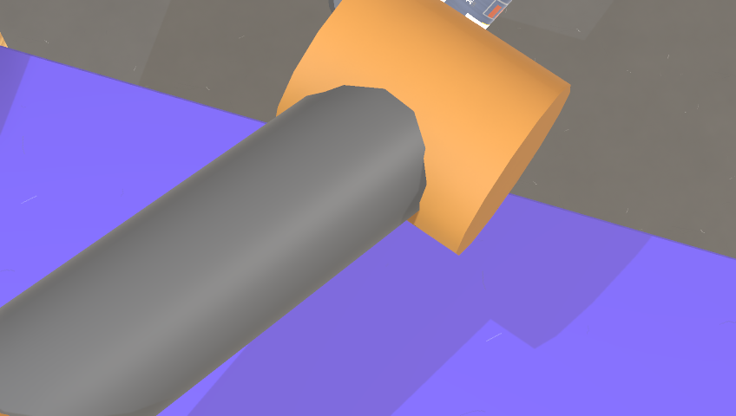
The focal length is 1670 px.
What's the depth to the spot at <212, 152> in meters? 1.35 meters
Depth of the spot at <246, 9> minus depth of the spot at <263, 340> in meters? 0.73 meters
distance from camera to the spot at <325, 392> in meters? 1.30 meters
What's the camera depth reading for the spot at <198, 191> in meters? 0.76 meters
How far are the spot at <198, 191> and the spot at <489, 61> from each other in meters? 0.16 meters
